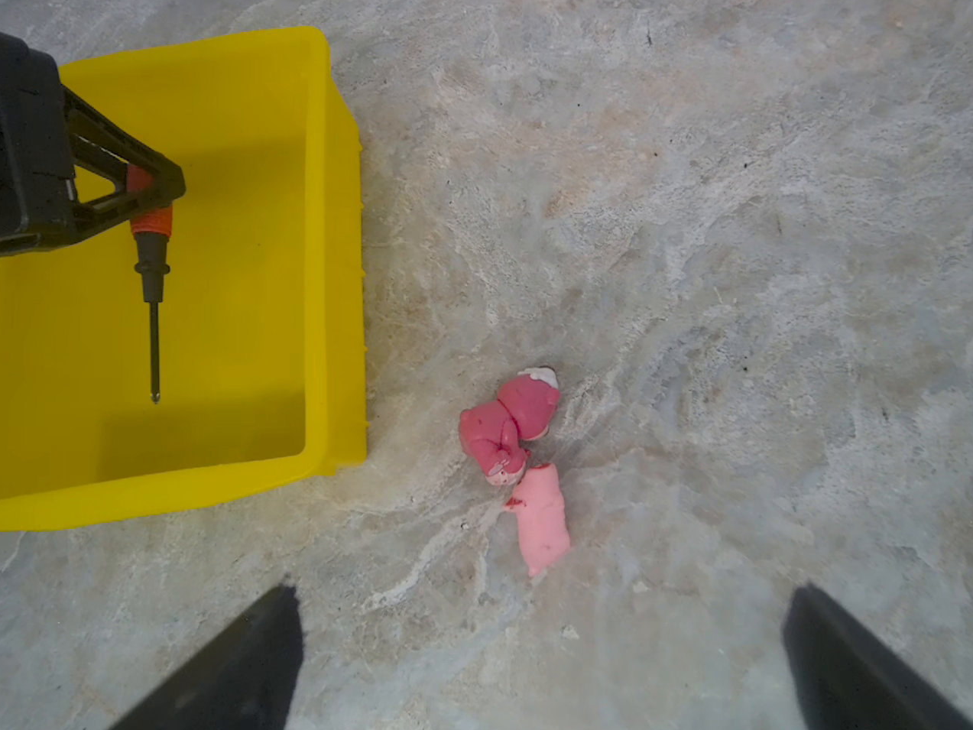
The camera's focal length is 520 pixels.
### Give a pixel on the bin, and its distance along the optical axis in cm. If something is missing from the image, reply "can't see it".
(335, 262), 27.3 centimetres

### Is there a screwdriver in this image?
Yep

